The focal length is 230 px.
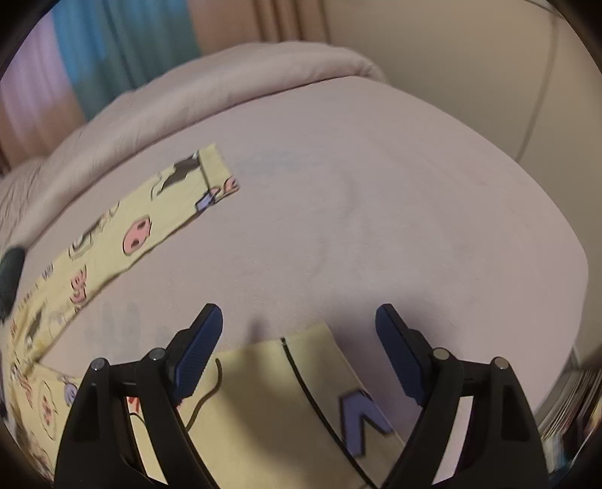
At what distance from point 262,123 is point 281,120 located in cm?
3.4

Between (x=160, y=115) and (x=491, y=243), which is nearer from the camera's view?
(x=491, y=243)

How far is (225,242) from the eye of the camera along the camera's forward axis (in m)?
0.19

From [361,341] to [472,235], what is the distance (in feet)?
0.45

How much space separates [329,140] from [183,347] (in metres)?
0.27

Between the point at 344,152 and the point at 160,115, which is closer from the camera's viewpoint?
the point at 344,152

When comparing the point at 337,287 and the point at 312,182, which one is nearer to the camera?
the point at 337,287

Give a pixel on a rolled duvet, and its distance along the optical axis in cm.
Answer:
[188, 98], 35.9 cm

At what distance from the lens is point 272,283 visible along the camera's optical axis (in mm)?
163

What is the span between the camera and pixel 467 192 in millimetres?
192

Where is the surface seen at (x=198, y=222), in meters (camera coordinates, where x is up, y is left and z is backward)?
(0.023, 0.105, -0.211)

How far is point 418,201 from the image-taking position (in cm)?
19.2

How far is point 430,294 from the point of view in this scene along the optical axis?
0.14 m

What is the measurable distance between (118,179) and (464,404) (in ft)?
1.89

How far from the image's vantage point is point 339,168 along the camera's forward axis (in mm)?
230

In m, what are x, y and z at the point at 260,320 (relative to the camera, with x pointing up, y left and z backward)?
(-0.050, 0.029, -0.147)

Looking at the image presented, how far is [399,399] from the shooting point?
10.7 cm

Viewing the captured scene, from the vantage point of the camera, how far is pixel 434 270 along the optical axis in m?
0.15
